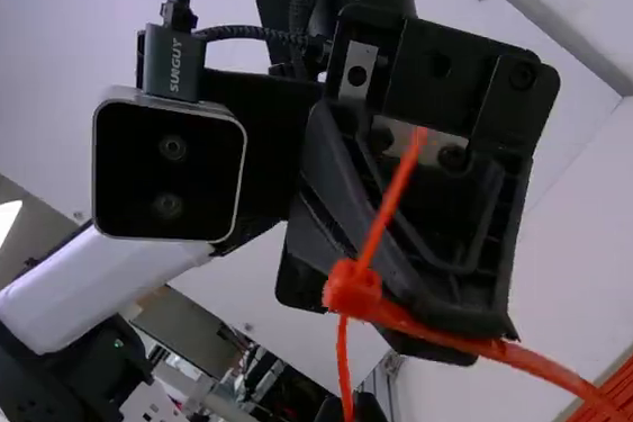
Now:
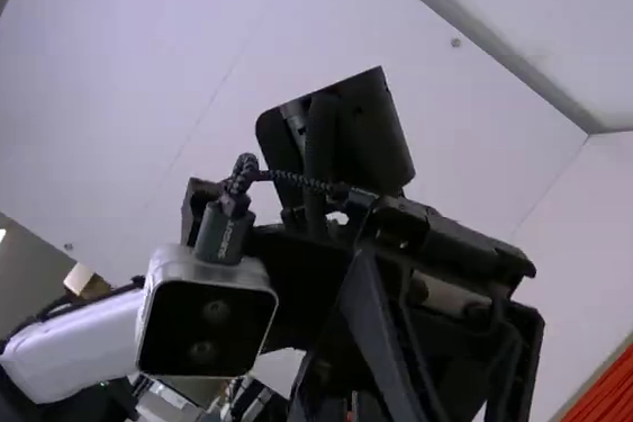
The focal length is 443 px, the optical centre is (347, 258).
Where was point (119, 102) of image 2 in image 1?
[125, 64]
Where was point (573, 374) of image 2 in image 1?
[604, 349]
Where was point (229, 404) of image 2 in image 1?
[243, 375]
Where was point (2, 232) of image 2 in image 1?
[19, 203]
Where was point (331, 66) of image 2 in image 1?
hidden
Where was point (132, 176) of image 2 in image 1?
hidden
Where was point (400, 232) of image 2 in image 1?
moved
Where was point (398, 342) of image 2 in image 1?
moved
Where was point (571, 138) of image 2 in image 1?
[603, 101]
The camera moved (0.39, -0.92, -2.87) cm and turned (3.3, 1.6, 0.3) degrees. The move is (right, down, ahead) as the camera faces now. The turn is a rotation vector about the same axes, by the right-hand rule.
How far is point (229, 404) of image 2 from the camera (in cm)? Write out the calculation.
In image 1: (243, 375)
Lens distortion: small
With the camera's turn undone = (243, 375) rotated by (-3.3, -1.6, -0.3) degrees = (229, 404)
Disparity in x = 229 - 229 = 0 px, too small to triangulate
Estimated depth ≈ 204.1 cm
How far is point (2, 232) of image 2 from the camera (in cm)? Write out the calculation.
In image 1: (19, 203)
Lens distortion: small
With the camera's turn undone = (19, 203) rotated by (-3.3, -1.6, -0.3) degrees = (1, 230)
Disparity in y = 230 - 232 = -2 px, too small to triangulate
Estimated depth ≈ 286.0 cm
